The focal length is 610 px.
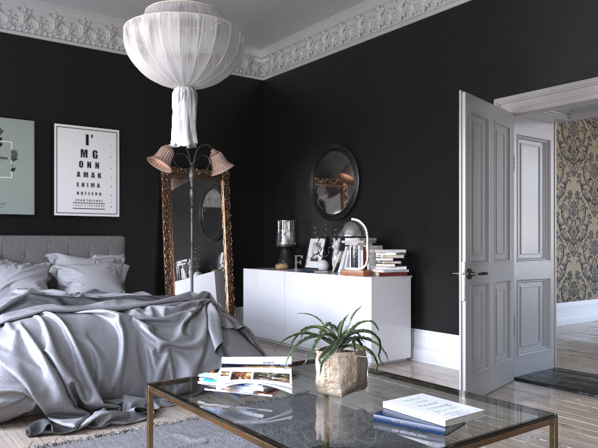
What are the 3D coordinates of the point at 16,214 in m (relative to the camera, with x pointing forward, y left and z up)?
(6.72, 3.11, 0.10)

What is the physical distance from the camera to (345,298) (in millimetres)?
6248

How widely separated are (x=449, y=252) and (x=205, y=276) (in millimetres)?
3366

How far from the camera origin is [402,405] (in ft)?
7.51

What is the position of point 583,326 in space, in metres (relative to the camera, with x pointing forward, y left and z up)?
(8.84, -4.12, -1.49)

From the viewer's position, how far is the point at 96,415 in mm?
3982

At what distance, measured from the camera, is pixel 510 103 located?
5474mm

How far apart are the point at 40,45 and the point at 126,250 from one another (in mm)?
2536

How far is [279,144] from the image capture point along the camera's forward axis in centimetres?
841

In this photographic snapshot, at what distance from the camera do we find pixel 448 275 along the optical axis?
236 inches

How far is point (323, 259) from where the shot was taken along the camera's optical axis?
7095 mm

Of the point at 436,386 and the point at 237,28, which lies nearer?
the point at 436,386

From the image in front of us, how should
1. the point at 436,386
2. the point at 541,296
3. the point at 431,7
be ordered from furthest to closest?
1. the point at 431,7
2. the point at 541,296
3. the point at 436,386

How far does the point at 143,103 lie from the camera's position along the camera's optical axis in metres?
7.69

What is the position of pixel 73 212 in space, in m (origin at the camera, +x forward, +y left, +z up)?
(7.09, 2.61, 0.13)

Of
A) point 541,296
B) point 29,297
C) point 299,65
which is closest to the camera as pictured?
point 29,297

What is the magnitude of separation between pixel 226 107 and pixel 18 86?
2644mm

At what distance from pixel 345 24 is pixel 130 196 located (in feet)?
10.9

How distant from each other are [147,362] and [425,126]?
359 cm

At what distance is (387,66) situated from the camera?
6751mm

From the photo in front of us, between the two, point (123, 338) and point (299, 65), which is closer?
point (123, 338)

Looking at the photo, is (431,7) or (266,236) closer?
(431,7)

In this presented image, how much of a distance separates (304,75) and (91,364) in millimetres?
4878
